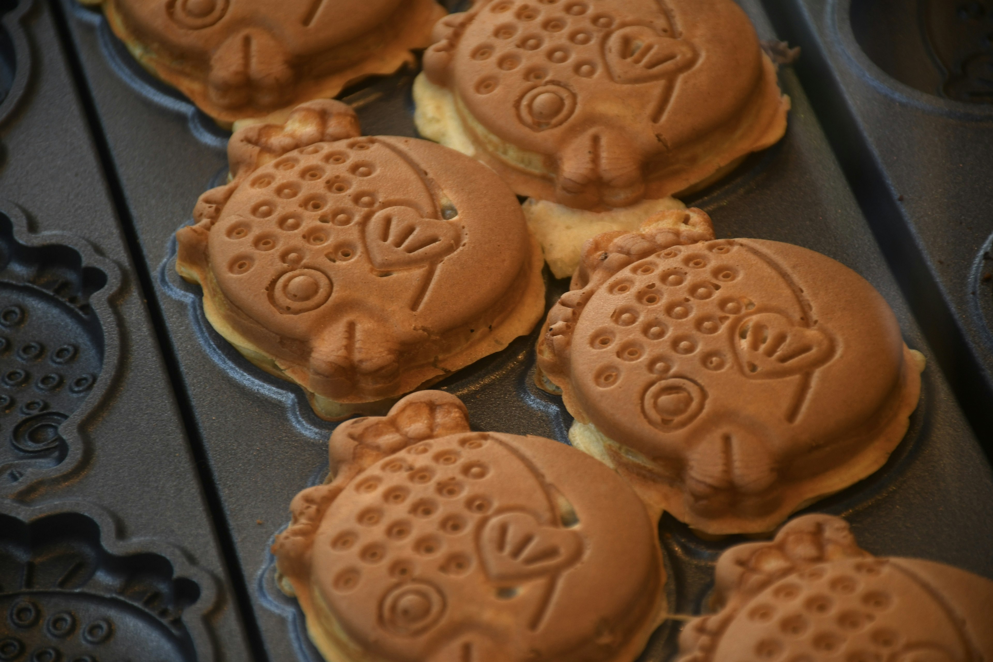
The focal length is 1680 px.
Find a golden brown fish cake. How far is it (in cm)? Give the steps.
Position in the image: (729, 370)
Opposite edges: (547, 320), (908, 424)
Size in pixels = sqrt((908 - 547)^2 + (424 - 320)^2) = 376 px
Actual size ≈ 9.0 cm
Depth = focal length * actual size / size in pixels = 1680 * 9.0 / 376 = 40.2 cm
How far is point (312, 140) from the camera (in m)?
0.460
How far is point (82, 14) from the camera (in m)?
0.521
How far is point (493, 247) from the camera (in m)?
0.431
